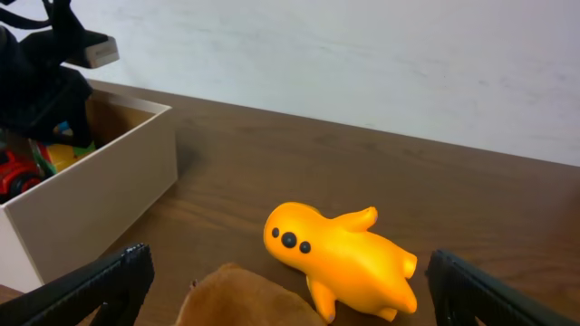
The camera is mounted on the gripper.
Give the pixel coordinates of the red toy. [14, 172]
